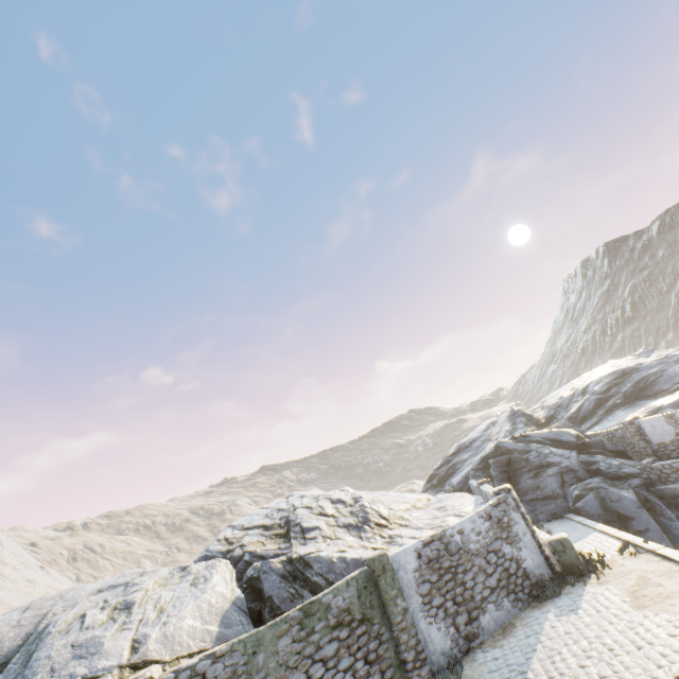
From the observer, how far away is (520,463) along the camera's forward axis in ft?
69.9

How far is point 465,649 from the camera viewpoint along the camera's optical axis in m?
9.73

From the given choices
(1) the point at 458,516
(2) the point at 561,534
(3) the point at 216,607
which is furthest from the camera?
(1) the point at 458,516

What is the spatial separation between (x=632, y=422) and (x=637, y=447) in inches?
62.1

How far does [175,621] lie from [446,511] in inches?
551

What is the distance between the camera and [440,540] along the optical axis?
1113cm

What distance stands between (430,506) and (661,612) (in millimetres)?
15336

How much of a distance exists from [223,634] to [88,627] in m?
3.84

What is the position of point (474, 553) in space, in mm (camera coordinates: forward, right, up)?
(11258, 4486, -7089)

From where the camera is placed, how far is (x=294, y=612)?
8984 mm

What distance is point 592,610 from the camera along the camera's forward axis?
366 inches

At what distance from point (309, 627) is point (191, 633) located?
385 cm

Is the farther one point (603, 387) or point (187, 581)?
point (603, 387)

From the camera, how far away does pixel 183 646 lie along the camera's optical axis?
955 cm

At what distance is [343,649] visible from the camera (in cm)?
888

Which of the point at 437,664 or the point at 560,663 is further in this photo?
the point at 437,664

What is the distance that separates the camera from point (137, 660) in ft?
28.6

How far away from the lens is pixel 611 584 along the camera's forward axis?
1018 centimetres

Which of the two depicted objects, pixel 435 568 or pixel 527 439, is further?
pixel 527 439

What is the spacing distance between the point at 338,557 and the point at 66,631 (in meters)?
8.38

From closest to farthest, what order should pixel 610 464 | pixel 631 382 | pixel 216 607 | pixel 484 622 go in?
pixel 484 622 → pixel 216 607 → pixel 610 464 → pixel 631 382

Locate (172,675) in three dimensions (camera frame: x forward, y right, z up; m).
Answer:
(7.70, -3.79, -7.62)

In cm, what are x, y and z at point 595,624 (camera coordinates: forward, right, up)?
(867, 654, -728)
